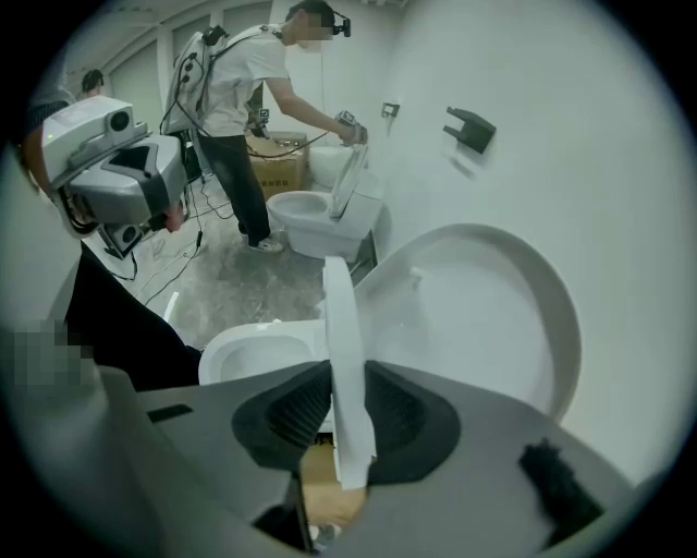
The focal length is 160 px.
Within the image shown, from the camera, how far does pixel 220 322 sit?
86.4 centimetres

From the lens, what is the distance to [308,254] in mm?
1251

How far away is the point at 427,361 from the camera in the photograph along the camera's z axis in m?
0.230

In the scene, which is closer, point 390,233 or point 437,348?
point 437,348

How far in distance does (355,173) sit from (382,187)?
0.171 meters

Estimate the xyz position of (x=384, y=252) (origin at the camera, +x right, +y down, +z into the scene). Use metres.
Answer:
(0.247, -0.190, 1.095)

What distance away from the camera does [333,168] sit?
5.522 ft

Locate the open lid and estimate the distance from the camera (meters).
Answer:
(491, 317), 0.149 meters

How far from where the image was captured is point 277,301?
102.1cm

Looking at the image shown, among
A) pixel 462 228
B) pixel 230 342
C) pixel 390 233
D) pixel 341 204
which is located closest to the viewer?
pixel 462 228

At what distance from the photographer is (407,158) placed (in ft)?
2.665

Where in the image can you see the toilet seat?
(338, 317)

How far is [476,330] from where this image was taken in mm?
165

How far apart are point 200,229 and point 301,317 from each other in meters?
1.346

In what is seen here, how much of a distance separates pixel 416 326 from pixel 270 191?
184.5cm

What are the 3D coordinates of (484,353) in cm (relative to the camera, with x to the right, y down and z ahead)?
(15.6, 8.4, 14.9)

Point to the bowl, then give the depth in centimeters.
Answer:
(252, 352), 55.0 centimeters

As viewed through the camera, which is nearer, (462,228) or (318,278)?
(462,228)

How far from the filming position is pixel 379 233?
123.2 cm

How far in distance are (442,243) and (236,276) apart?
126.1 centimetres
